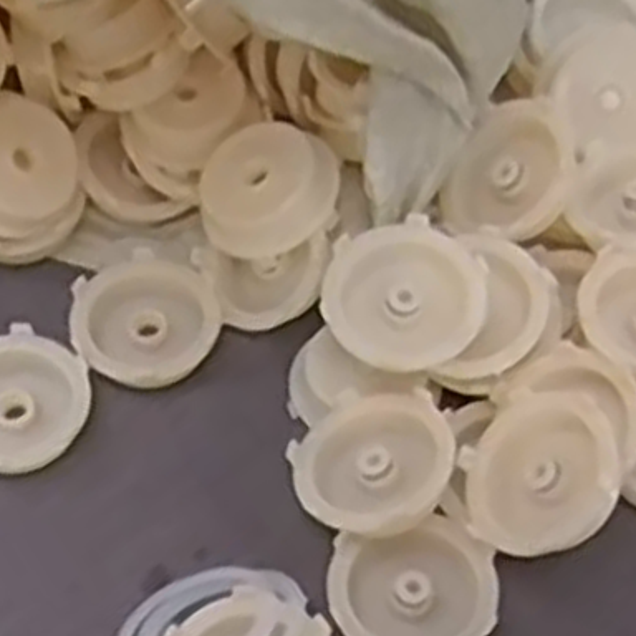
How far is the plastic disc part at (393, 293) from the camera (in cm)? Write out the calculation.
Opposite edges: (320, 293), (487, 293)
Actual size ≈ 5.6 cm
Size in pixels = 487 - 320 = 167 px
Focal length ≈ 1190 px
Depth = focal length · actual size / size in pixels = 1190 · 5.6 / 167 = 39.9 cm
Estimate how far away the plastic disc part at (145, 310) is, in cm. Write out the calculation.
Opposite edges: (68, 318), (221, 318)
Actual size ≈ 5.7 cm
Size in pixels = 221 - 68 = 153 px
Depth = focal length · actual size / size in pixels = 1190 · 5.7 / 153 = 44.3 cm
